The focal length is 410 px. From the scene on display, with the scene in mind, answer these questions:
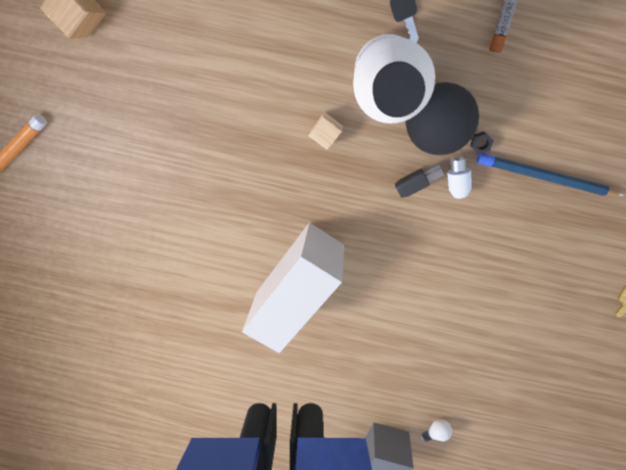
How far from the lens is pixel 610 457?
533 millimetres

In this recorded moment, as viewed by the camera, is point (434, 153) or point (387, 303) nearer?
point (434, 153)

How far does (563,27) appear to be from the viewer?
12.49 inches

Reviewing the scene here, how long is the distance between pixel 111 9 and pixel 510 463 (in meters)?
0.70

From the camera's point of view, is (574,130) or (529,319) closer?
(574,130)

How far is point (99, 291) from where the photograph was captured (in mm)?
488

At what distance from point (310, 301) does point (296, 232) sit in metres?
0.08

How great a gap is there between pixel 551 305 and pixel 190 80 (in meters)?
0.43

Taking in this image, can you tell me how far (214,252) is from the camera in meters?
0.45

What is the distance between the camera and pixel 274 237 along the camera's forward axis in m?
0.43

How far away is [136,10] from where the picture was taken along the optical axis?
342 millimetres

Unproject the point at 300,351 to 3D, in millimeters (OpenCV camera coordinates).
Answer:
(-15, 142, 500)

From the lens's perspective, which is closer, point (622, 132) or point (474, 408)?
point (622, 132)

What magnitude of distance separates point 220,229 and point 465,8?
0.30 metres

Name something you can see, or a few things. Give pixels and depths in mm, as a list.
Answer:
- nut (485, 146): 361 mm
- key (405, 15): 321 mm
- plug (418, 180): 371 mm
- bottle (393, 79): 233 mm
- cube (326, 130): 352 mm
- block (295, 288): 372 mm

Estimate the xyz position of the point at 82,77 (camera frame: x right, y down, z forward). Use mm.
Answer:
(-210, -143, 372)

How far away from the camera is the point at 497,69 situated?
33.5cm

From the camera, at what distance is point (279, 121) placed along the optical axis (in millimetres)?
373
